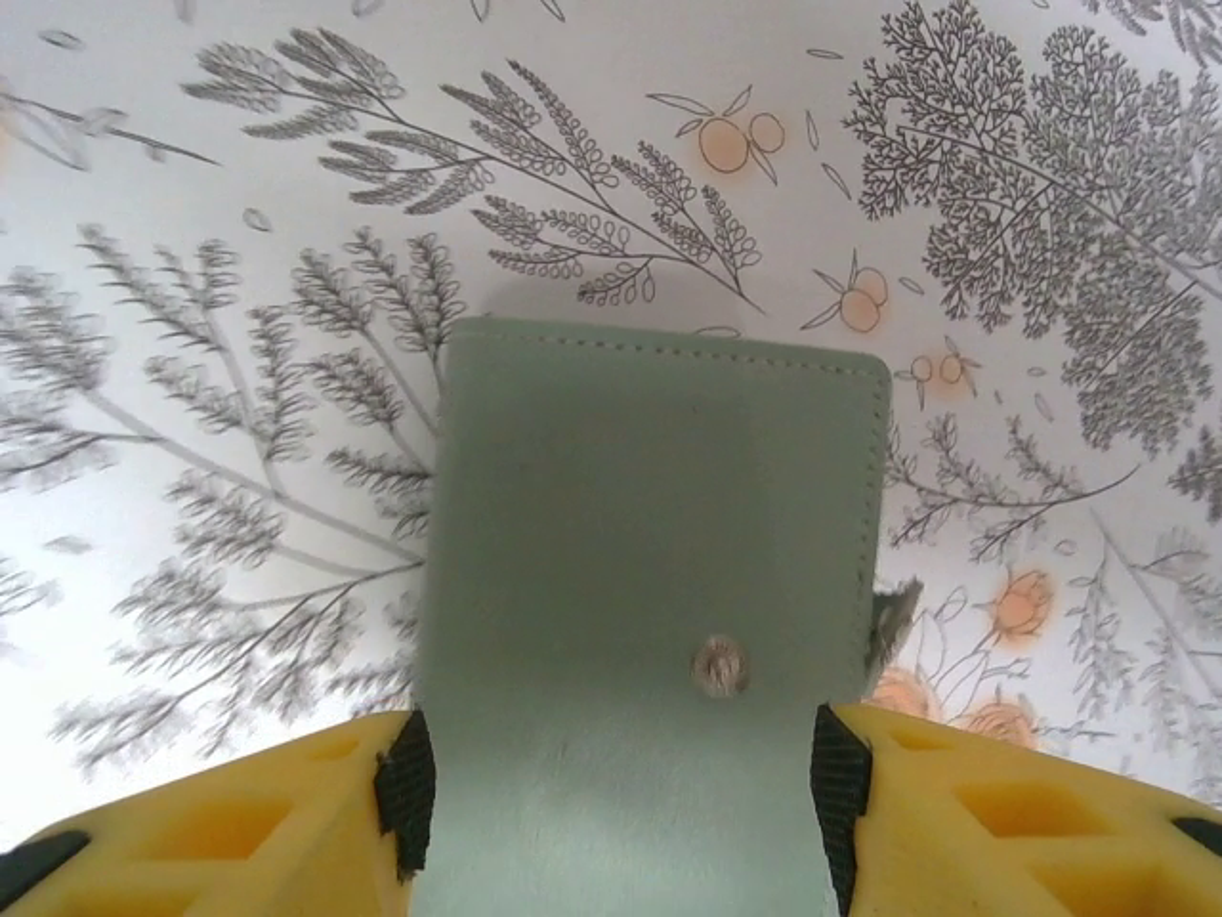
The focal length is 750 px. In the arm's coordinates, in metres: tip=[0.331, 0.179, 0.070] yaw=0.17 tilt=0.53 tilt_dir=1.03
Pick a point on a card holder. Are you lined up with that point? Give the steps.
Card holder: pixel (650, 554)
Spot straight below the gripper: (563, 676)
Error right in the image ~ 0.013 m
Error up in the image ~ 0.019 m
Image right, in the arm's axes = (cos(yaw), sin(yaw)) = (cos(0.17), sin(0.17)) = (0.986, 0.169)
Image up, in the arm's axes = (-sin(yaw), cos(yaw)) = (-0.169, 0.986)
Move = error right * image right + error up * image up = 0.013 * (0.986, 0.169) + 0.019 * (-0.169, 0.986) = (0.010, 0.021) m
New position = tip + move = (0.331, 0.179) + (0.010, 0.021) = (0.341, 0.200) m
Distance to move = sqrt(0.010**2 + 0.021**2) = 0.023 m
Lined up (within 0.02 m)? 0.023 >= 0.02, so no
